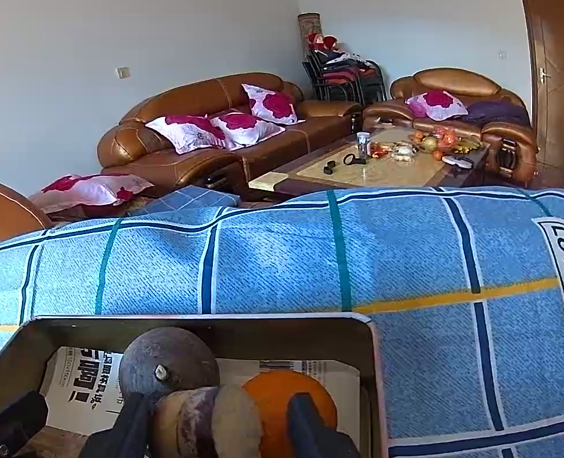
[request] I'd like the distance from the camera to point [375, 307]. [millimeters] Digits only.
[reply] 186
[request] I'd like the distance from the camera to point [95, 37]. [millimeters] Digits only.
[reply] 2075
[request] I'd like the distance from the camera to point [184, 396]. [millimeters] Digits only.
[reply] 102
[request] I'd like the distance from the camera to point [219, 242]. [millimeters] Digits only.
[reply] 219
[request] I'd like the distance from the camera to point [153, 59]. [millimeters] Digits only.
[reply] 2495
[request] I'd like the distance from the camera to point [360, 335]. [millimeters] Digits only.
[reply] 151
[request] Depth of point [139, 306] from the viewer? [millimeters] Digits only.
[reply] 203
